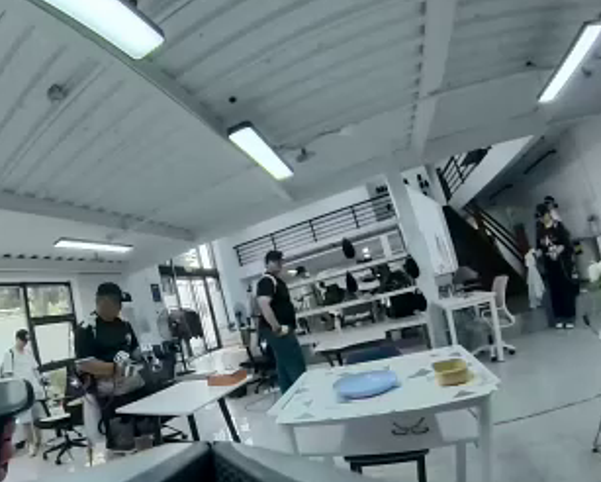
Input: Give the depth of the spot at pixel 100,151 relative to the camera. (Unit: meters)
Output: 2.27 m.
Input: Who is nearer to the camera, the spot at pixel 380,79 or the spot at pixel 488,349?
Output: The spot at pixel 380,79.
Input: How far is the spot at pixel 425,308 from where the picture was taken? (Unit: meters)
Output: 3.58 m.
